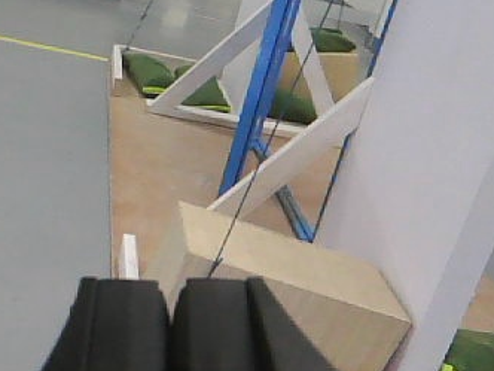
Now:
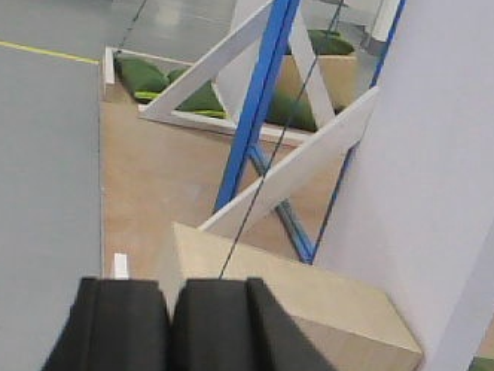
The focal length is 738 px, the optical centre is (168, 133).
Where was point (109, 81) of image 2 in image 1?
[117, 76]
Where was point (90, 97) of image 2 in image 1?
[99, 92]
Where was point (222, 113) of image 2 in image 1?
[227, 108]
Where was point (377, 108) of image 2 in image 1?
[372, 98]
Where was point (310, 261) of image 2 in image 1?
[308, 241]
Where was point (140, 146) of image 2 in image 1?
[148, 138]
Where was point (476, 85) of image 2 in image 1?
[461, 73]
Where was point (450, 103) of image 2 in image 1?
[437, 90]
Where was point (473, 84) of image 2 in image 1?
[459, 71]
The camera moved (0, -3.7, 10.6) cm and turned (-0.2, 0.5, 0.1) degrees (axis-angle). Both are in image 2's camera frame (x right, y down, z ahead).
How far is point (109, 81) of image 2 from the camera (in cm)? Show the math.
Same point in image 1: (117, 76)
Lens distortion: small
Without the rotation = (117, 76) rotated by (0.2, -0.5, -0.1) degrees = (110, 73)
Parallax in y = 73 - 81 = -8 px, too small to triangulate
Estimated depth: about 298.2 cm
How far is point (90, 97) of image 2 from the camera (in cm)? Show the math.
Same point in image 1: (99, 92)
Lens distortion: small
Without the rotation = (99, 92) rotated by (0.2, -0.5, -0.1) degrees = (92, 90)
Parallax in y = 90 - 97 = -7 px, too small to triangulate
Estimated depth: about 303.1 cm
